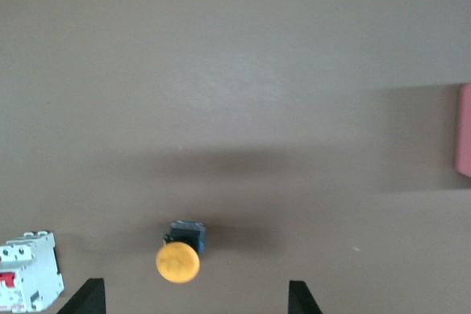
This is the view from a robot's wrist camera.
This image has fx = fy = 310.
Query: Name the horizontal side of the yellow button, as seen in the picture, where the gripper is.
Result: right
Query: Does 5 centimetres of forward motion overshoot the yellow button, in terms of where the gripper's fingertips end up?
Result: no
